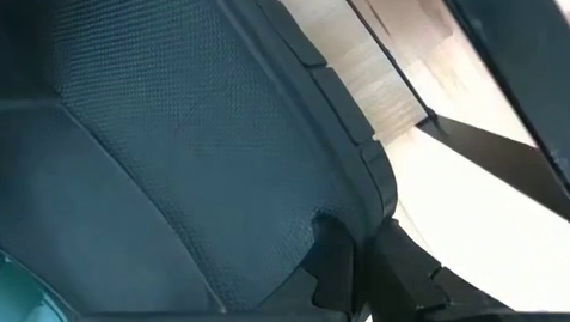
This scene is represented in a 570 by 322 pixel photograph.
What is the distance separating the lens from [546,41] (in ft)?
0.156

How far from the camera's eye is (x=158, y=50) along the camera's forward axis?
5.04 inches

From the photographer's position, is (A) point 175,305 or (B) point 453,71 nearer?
(A) point 175,305

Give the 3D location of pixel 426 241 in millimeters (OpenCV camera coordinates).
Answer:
(88, 50, 232)

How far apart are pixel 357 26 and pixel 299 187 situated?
0.097 metres

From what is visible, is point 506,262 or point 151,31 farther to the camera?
point 506,262

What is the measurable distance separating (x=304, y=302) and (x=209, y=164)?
83mm

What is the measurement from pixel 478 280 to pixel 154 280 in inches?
7.42

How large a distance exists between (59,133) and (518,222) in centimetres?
24.6

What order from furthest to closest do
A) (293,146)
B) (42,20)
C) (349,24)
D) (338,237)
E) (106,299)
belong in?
(106,299) → (349,24) → (42,20) → (293,146) → (338,237)

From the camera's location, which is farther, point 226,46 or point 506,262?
point 506,262

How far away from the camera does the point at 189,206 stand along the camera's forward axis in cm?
15.0

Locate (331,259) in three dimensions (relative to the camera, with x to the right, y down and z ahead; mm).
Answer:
(9, 19, 75)

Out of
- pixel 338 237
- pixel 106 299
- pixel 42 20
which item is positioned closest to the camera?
pixel 338 237

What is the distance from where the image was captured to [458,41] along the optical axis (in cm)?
21.1

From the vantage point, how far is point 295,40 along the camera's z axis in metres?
0.106

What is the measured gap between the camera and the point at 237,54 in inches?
4.38

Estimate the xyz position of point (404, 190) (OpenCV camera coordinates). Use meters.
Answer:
(0.073, 0.018, 0.230)

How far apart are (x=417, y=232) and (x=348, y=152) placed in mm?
157

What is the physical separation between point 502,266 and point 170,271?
0.193 m

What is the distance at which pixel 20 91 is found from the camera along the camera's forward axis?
6.20 inches

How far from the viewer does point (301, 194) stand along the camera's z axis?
11.0 centimetres

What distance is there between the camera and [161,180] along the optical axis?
0.505ft
